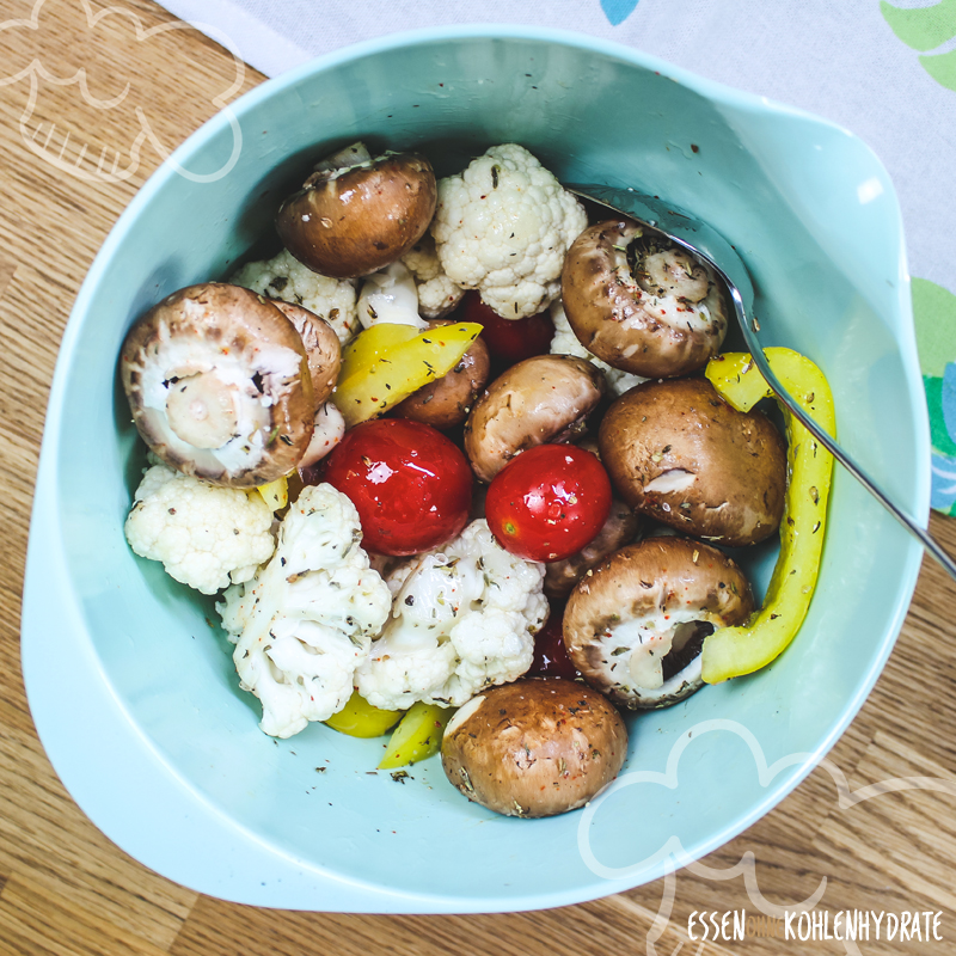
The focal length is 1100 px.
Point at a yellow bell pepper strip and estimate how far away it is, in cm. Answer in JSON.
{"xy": [795, 519], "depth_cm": 27.5}
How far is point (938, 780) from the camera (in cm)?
33.1
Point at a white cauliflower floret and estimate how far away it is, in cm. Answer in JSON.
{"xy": [307, 613], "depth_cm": 28.4}
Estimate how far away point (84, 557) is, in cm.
25.0
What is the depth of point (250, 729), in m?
0.286
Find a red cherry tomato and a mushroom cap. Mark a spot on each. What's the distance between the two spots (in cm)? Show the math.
Red cherry tomato: at (402, 484), depth ≈ 28.7 cm
Mushroom cap: at (220, 385), depth ≈ 26.0 cm
Difference in the image plane ≈ 4.7 cm
Depth difference = 28.7 - 26.0 = 2.7 cm
Total distance = sqrt(difference in the image plane^2 + depth difference^2) = sqrt(4.7^2 + 2.7^2) = 5.4 cm
